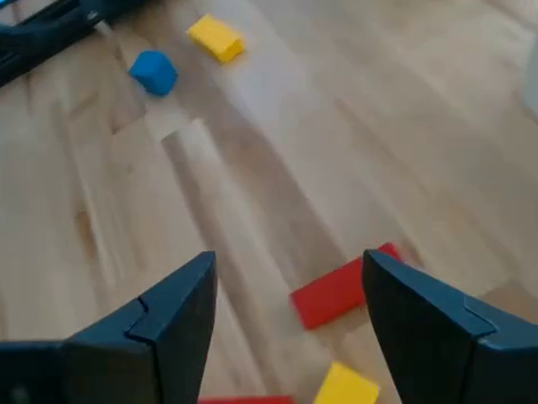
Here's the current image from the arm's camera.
Is the blue cube more than 2 centimetres wide, edge to edge?
Answer: yes
From the camera, how far is the blue cube? (Unit: centimeters) Digits only.
Answer: 35.2
In this picture, how far from the camera is the yellow block located at x=221, y=39? (Unit: centimeters) Digits only.
Answer: 36.6
From the blue cube located at x=154, y=72, how far is the yellow block located at x=221, y=39? (Unit: centimeters) Digits only.
Answer: 7.5
